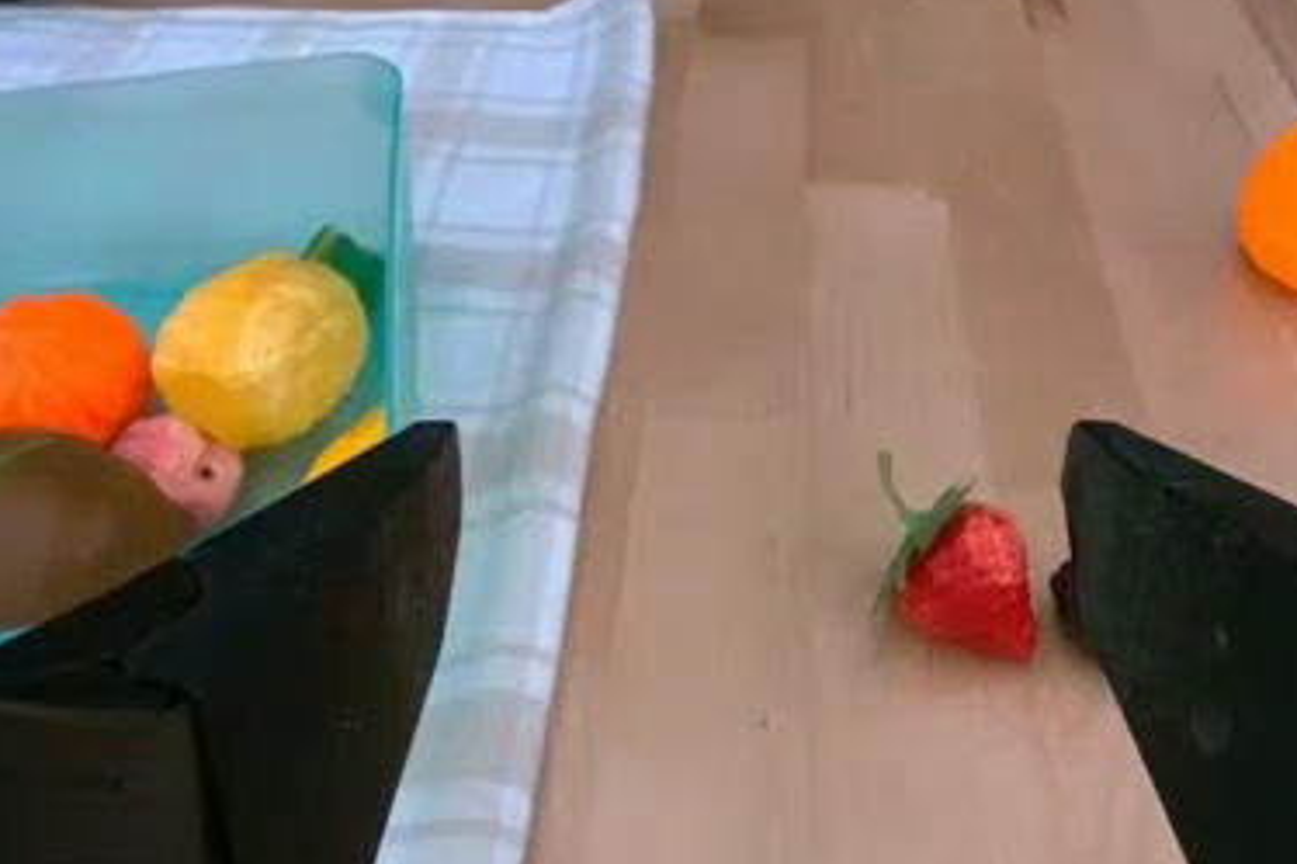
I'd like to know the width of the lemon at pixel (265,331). 4.7 centimeters
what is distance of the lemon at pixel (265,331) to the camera 27.8 centimeters
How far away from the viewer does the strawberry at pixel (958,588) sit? 25.0 centimeters
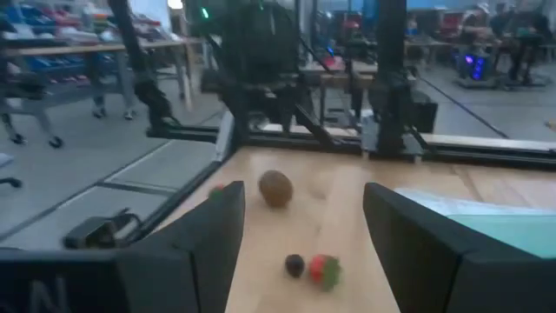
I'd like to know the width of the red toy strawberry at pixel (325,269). 3.4 centimeters
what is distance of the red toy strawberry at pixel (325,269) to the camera 30.2 centimeters
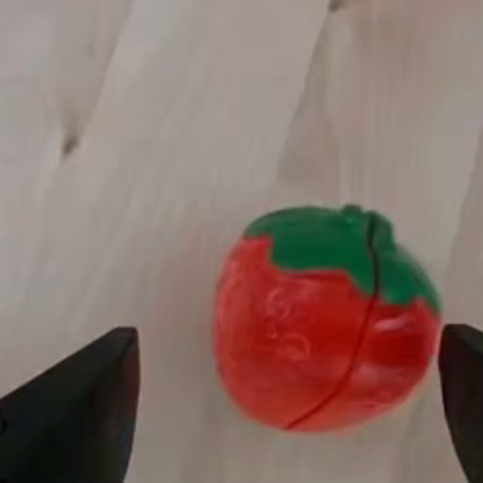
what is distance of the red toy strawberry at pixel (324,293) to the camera 11.4 centimeters
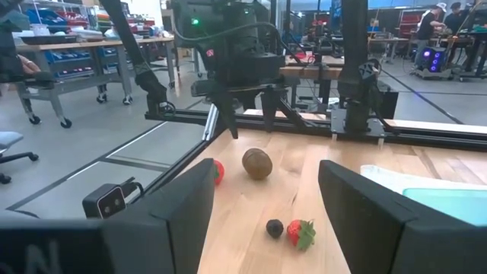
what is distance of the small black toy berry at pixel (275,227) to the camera 32.8 centimeters
